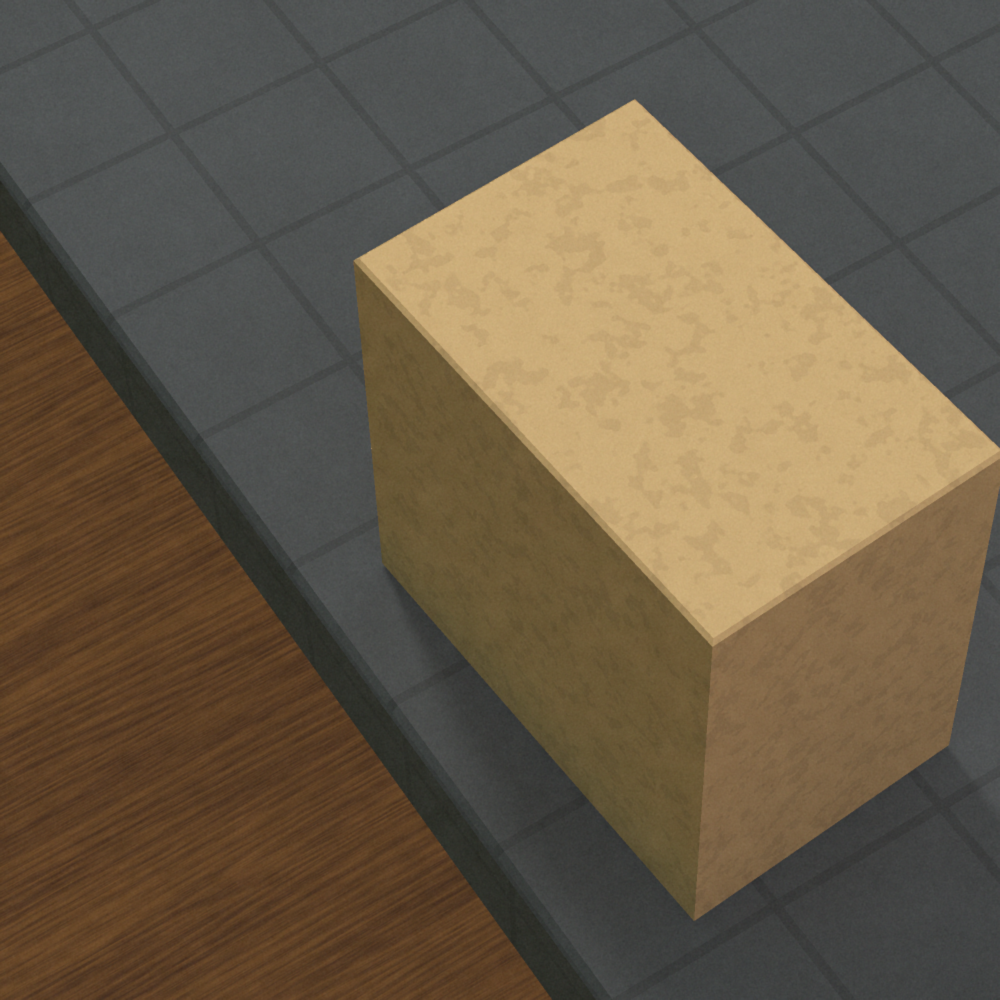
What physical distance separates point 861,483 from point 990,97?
8.00 inches

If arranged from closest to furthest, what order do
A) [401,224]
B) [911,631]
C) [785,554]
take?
[785,554]
[911,631]
[401,224]

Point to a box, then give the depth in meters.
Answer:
(672, 500), 0.496 meters

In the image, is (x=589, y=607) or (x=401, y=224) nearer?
(x=589, y=607)

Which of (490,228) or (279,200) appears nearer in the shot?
(490,228)

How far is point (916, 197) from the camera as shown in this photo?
0.658 meters

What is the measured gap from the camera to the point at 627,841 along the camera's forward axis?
56.6cm

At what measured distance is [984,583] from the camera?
0.600 metres

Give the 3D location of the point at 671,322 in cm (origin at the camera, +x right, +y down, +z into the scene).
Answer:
(2.9, -3.0, 51.7)

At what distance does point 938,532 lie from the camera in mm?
505

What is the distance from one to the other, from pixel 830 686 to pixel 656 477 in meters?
0.053

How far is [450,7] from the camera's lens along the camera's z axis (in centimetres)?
69.3

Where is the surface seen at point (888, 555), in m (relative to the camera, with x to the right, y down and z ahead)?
(0.064, 0.009, 0.499)

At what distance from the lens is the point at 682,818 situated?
53.4 cm

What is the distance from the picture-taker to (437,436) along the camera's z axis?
538 millimetres

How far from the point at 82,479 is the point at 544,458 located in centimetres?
116.3

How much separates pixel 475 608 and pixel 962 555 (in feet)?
0.325

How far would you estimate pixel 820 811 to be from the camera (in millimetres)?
560
